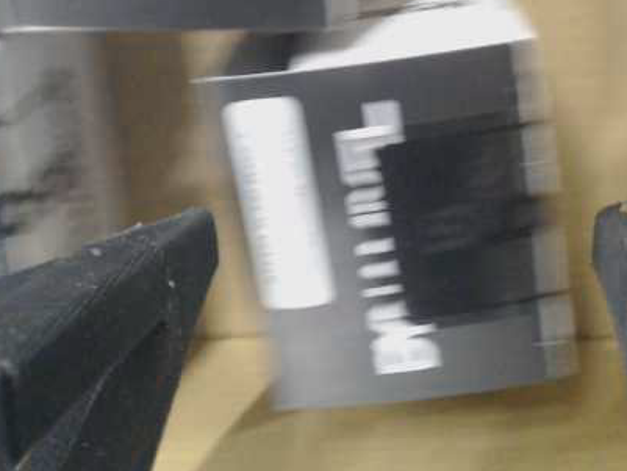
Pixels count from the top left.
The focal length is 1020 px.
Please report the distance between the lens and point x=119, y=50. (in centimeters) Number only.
19.8
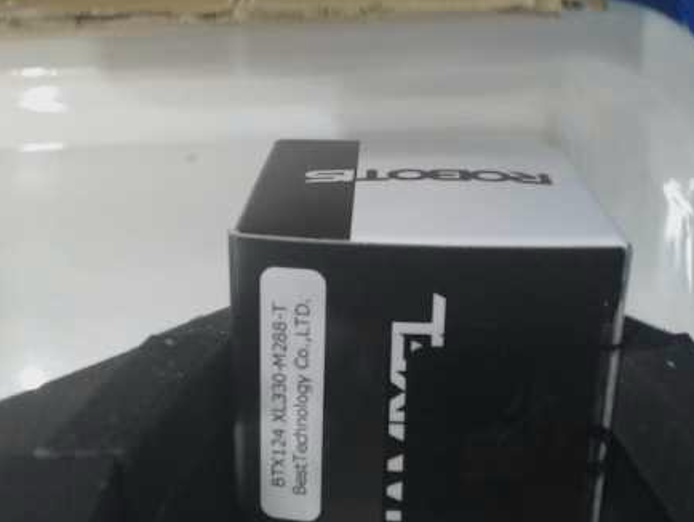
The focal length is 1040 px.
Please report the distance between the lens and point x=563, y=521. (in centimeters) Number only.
12.8
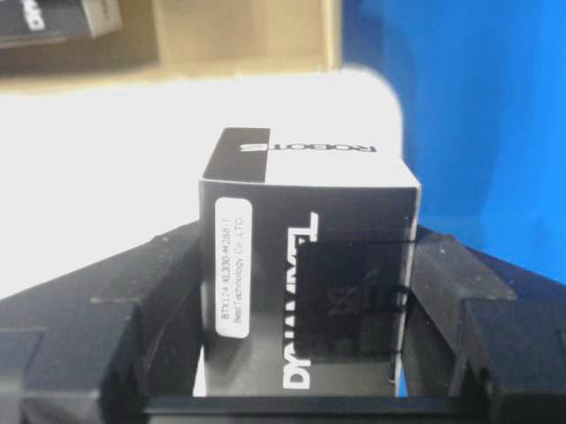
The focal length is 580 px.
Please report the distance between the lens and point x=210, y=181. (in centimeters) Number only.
11.8
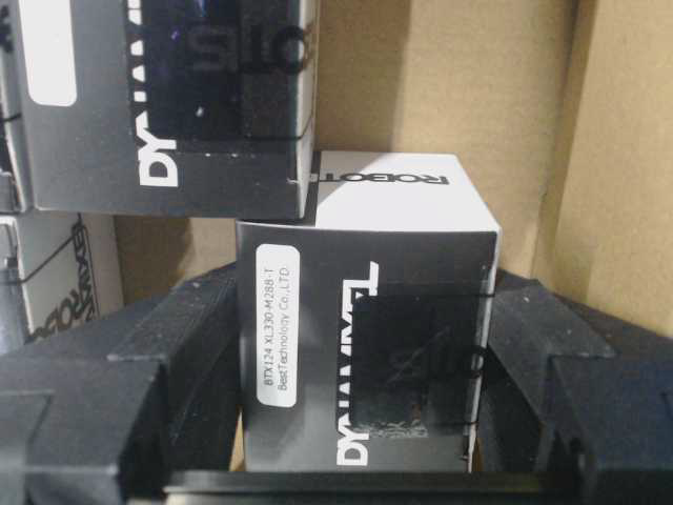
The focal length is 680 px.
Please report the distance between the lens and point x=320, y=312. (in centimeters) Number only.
14.3
